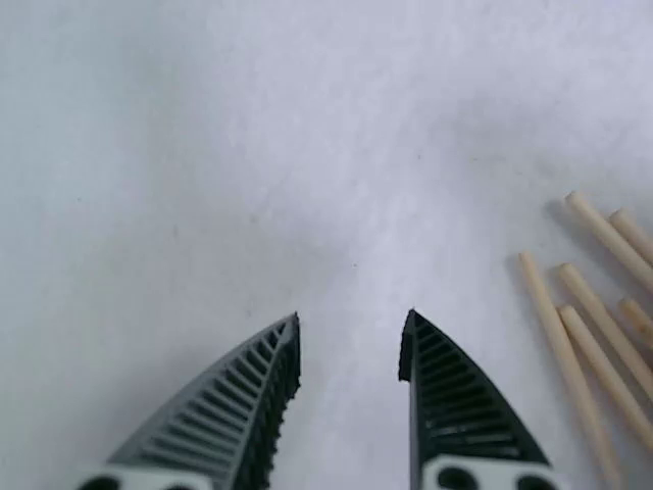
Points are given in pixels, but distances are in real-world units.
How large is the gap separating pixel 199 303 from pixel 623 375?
0.500ft

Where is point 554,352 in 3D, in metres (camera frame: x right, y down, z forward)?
(0.077, 0.036, 0.157)

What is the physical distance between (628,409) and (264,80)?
6.94 inches

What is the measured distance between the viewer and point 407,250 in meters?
0.169

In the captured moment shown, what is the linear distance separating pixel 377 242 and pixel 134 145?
0.110 m

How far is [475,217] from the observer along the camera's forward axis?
0.166m

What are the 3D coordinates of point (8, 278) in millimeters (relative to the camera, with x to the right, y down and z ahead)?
(-136, 14, 197)

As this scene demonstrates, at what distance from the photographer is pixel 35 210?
0.651 ft

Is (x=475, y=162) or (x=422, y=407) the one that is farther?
(x=475, y=162)

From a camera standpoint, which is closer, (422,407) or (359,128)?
(422,407)

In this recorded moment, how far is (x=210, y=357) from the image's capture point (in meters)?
0.177

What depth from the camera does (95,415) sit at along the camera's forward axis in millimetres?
183

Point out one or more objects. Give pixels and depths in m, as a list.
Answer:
- wooden chopsticks [563, 357]: 0.154 m

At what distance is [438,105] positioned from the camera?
0.571ft

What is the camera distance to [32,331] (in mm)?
192

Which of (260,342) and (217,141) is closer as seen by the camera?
(260,342)

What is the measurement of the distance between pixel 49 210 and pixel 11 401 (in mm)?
80

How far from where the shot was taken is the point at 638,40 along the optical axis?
0.541 ft
